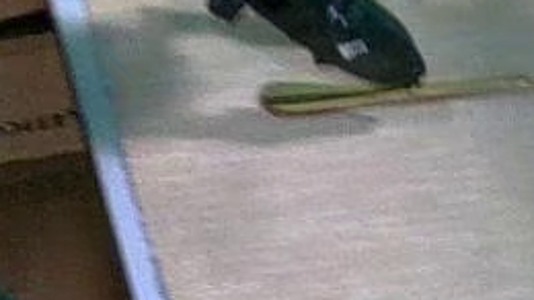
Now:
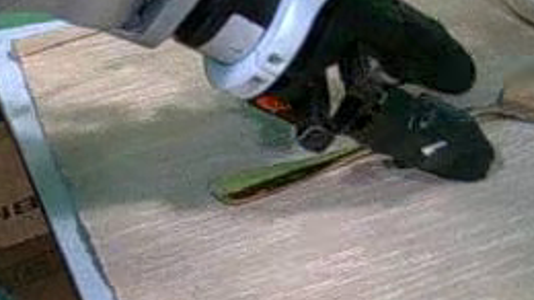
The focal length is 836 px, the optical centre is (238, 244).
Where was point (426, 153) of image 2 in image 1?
moved
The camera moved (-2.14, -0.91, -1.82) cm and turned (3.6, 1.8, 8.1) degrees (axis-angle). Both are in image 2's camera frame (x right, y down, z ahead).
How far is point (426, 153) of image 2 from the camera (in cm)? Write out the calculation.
Same point in image 1: it moved, so can't triangulate
Depth ~ 34.0 cm
